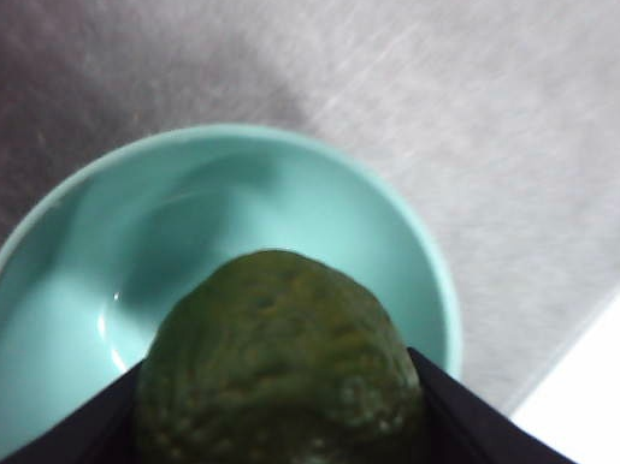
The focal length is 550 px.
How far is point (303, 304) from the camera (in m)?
0.091
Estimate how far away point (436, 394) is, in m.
0.098
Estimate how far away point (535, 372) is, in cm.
23.2
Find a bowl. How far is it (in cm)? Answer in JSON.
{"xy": [86, 279], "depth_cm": 16.0}
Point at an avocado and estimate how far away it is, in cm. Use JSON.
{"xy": [281, 405], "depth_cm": 7.8}
